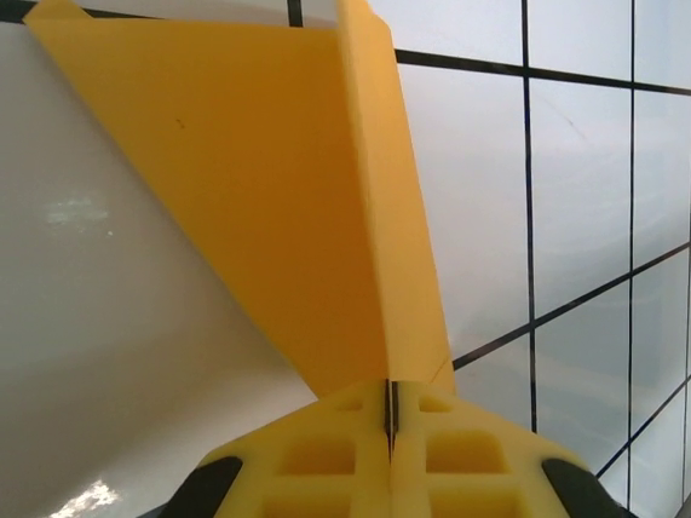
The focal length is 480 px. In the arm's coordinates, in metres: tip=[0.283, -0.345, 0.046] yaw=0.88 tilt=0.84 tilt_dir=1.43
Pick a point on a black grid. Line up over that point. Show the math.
Black grid: pixel (19, 6)
Where the gripper would land: (296, 361)
Error right in the picture ≈ -0.052 m
Error up in the picture ≈ 0.072 m
Picture right, in the arm's axes = (cos(yaw), sin(yaw)) = (cos(0.88), sin(0.88)) = (0.637, 0.771)
Picture up, in the arm's axes = (-sin(yaw), cos(yaw)) = (-0.771, 0.637)
Move = error right · picture right + error up · picture up = -0.052 · (0.637, 0.771) + 0.072 · (-0.771, 0.637) = (-0.089, 0.006) m
New position = tip + move = (0.283, -0.345) + (-0.089, 0.006) = (0.194, -0.339) m
Distance to move = √((-0.089)² + 0.006²) = 0.089 m
Lined up before the move (within 0.02 m)? 0.089 ≥ 0.02, so no
